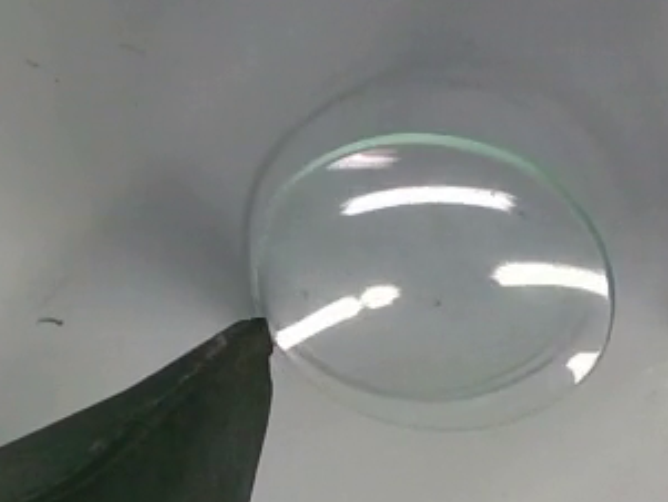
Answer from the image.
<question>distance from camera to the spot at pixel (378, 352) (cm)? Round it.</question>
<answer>about 16 cm</answer>
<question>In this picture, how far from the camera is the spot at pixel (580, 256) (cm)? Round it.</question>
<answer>about 14 cm</answer>
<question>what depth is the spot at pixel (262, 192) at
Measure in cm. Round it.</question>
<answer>about 14 cm</answer>
